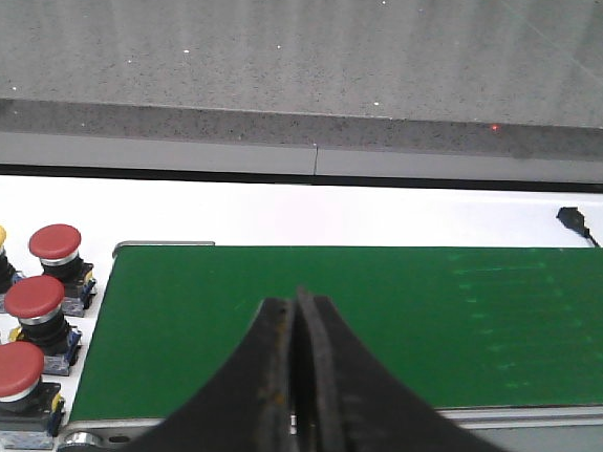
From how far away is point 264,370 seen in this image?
0.268 feet

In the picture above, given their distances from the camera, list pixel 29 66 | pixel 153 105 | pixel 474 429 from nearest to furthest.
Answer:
pixel 474 429 → pixel 153 105 → pixel 29 66

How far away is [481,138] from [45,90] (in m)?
0.478

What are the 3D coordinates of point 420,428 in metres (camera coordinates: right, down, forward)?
(0.015, 0.026, 0.067)

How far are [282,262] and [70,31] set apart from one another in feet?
1.592

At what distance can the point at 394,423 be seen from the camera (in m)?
0.068

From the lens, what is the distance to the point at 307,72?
63.7cm

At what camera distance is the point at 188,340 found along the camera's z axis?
34.8 centimetres

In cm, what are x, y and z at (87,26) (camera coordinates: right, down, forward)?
(-29.1, -27.1, 69.3)

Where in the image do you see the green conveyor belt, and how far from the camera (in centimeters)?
(377,321), 37.4 centimeters

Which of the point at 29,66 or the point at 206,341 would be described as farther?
the point at 29,66

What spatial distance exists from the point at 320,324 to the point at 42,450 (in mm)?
335

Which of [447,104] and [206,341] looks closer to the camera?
[206,341]

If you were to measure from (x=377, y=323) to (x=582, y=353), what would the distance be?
0.142 metres

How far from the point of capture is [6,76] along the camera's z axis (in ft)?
1.842

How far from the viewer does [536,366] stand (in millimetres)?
355

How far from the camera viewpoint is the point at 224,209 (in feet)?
1.864

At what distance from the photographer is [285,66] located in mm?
647
